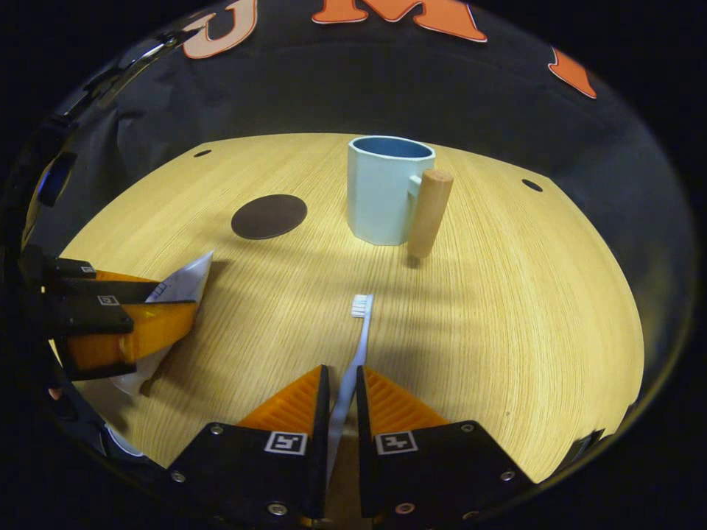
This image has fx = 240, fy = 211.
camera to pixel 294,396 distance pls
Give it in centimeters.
10.3
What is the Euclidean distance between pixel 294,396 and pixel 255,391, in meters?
0.062
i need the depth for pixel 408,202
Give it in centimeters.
20.7
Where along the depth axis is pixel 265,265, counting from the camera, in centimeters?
22.5
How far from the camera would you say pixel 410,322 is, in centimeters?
18.8
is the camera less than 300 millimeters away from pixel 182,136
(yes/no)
No
